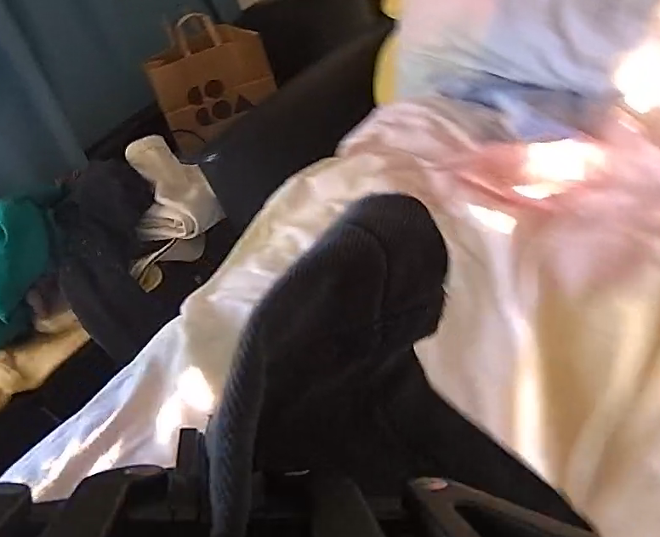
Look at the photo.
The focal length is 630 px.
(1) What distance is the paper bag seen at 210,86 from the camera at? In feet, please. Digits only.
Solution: 5.0
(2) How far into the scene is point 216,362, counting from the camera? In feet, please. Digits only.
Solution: 1.6
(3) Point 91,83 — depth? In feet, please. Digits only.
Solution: 5.0
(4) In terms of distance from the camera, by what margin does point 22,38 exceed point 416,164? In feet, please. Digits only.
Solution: 2.4
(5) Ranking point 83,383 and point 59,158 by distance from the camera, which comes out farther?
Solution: point 59,158
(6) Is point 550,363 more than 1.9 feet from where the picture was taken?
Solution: nope
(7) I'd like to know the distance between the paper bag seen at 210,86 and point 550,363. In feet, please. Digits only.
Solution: 4.3
